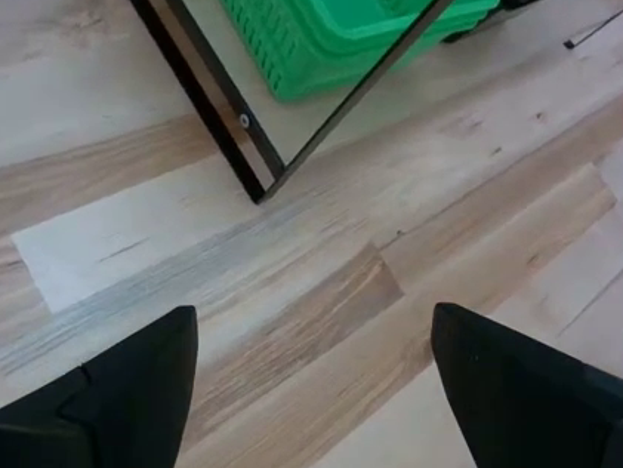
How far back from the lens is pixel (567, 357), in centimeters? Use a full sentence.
Along the camera's viewing axis, pixel (567, 357) is 8.1 centimeters out.
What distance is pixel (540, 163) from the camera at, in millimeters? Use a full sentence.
The camera is separated from pixel (540, 163) by 424 millimeters.
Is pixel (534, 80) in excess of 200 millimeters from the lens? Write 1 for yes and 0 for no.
1
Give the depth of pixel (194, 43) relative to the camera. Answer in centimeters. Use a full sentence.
From where the picture was taken, pixel (194, 43) is about 26.0 centimeters away.
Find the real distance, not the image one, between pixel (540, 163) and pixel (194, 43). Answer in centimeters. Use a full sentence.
Measured in 3D, the distance from pixel (540, 163) to pixel (194, 43) is 30.9 centimeters.
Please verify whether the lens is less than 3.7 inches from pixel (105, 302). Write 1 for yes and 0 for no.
0
